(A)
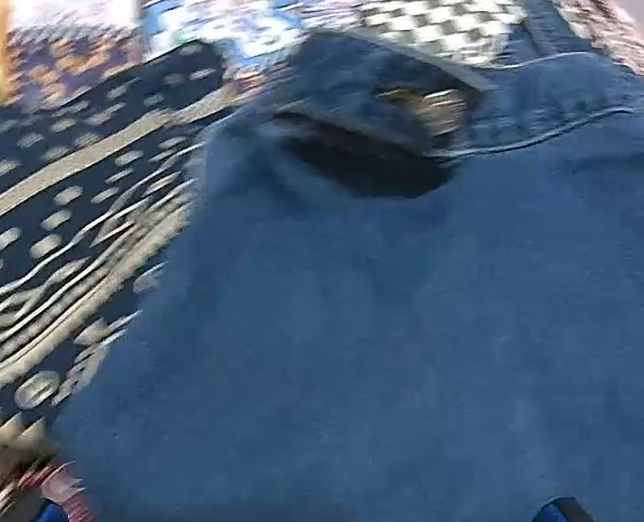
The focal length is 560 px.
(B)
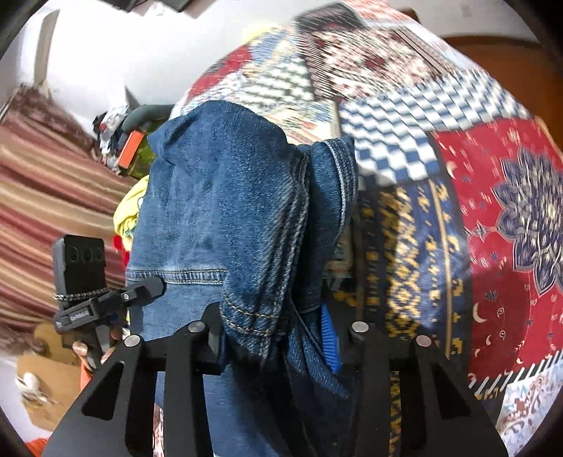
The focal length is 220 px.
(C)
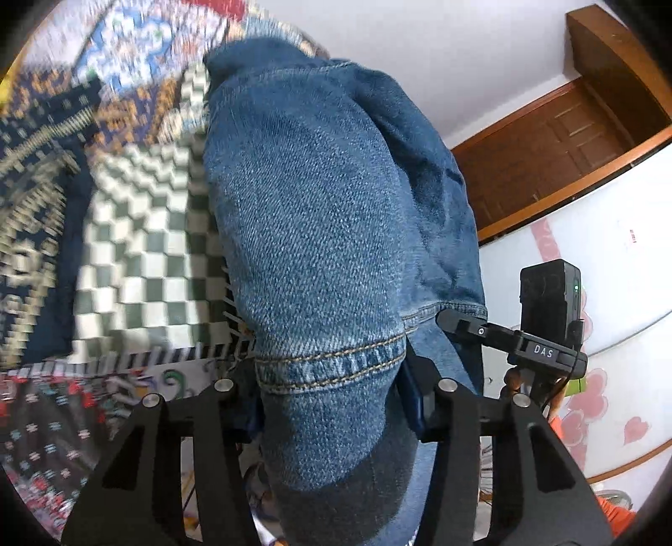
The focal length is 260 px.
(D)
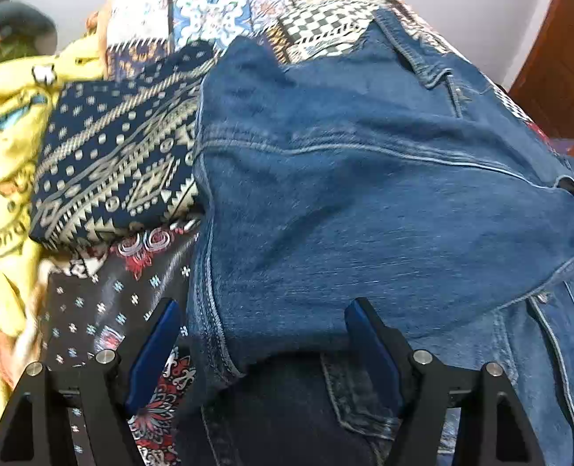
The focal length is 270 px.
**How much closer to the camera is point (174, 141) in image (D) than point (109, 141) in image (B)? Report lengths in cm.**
105.2cm

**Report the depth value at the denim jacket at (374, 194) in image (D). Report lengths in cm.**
14.3cm

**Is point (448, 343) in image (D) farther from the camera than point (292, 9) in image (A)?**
no

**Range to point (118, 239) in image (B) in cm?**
68.8cm

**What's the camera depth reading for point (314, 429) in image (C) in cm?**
7.9cm

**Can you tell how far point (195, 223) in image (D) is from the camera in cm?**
16.8cm

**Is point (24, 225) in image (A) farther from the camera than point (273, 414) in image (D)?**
yes

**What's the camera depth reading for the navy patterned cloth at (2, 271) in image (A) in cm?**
20.1cm

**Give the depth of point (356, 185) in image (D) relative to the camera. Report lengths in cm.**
13.9cm

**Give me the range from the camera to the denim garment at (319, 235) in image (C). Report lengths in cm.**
9.8cm

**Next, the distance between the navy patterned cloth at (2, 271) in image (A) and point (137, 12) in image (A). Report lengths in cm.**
26.3cm

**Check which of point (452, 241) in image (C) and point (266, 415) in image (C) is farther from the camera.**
point (452, 241) in image (C)

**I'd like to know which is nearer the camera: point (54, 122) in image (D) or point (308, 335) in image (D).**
point (308, 335) in image (D)

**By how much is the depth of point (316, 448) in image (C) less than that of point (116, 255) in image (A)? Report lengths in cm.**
13.0cm

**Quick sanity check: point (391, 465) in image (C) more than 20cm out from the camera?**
no

